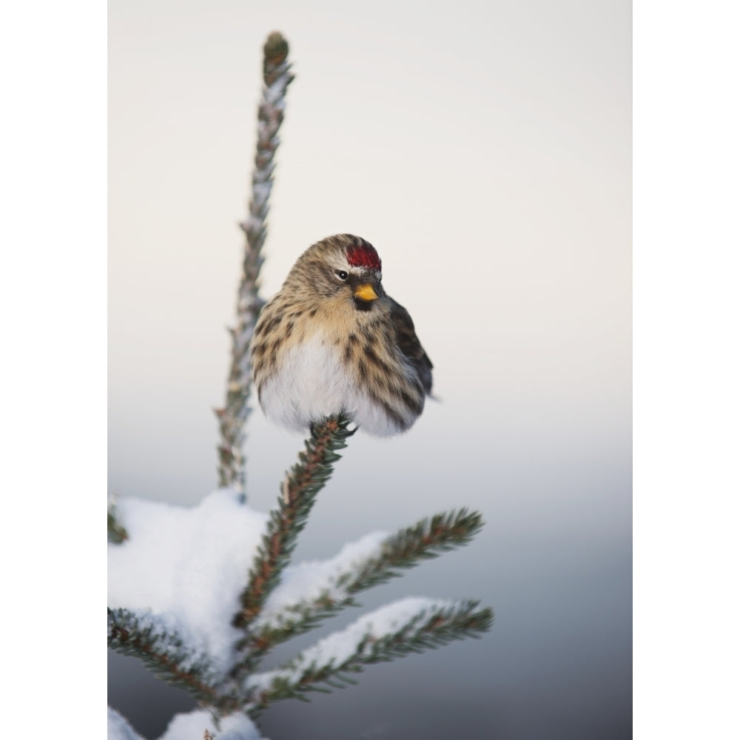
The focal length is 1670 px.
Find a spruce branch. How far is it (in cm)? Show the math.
Location: (252, 266)
Edges: (226, 484), (278, 36)
Apparent size = sqrt((278 - 226)^2 + (484 - 36)^2) = 451 px
Real size ≈ 16.9 cm
Distance from the camera = focal length * real size / apparent size = 1670 * 16.9 / 451 = 62.6 cm
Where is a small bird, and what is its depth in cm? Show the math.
Location: (338, 345)
Edges: (305, 250), (371, 434)
Apparent size = sqrt((371 - 305)^2 + (434 - 250)^2) = 195 px
Real size ≈ 7.3 cm
Distance from the camera = focal length * real size / apparent size = 1670 * 7.3 / 195 = 62.5 cm
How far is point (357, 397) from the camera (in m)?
0.625
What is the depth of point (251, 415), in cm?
63.1
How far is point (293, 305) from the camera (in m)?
0.632
